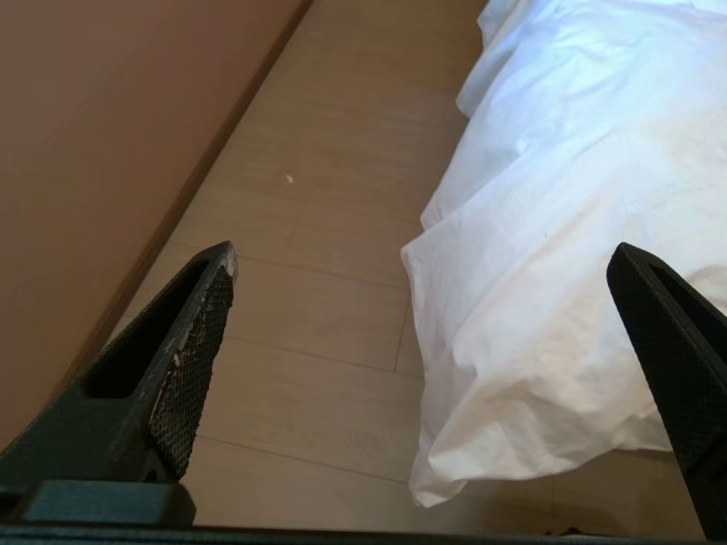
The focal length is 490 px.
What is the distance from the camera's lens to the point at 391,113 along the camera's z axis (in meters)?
1.44

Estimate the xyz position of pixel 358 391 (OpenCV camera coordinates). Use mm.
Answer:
(-6, 224, 925)

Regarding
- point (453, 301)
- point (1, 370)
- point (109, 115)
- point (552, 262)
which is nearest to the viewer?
point (552, 262)

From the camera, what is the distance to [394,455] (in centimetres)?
85.5

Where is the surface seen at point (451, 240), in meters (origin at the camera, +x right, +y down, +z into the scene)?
(0.104, -0.038, 0.570)

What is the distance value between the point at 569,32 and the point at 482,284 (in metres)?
0.35

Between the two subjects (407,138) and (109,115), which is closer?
(109,115)

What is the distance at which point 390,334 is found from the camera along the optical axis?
100.0cm

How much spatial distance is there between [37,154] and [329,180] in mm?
661

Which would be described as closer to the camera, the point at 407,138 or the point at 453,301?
the point at 453,301

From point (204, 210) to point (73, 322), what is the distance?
0.41 metres

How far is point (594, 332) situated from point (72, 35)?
0.83 metres

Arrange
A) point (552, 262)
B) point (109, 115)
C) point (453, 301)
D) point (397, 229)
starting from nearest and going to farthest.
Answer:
1. point (552, 262)
2. point (453, 301)
3. point (109, 115)
4. point (397, 229)

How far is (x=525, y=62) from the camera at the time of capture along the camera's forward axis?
2.026 feet

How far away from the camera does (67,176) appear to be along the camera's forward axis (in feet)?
2.63

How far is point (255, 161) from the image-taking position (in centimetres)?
129.2

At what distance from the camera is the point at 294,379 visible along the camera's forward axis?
3.079 feet

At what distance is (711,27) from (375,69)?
44.65 inches

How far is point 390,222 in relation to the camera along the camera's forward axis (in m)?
1.18

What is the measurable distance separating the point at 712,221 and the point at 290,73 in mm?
1366

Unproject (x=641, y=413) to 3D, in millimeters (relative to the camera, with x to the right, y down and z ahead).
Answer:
(265, 134, 452)

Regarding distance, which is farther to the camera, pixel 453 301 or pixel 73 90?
pixel 73 90

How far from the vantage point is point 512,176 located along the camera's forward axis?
51.6 cm
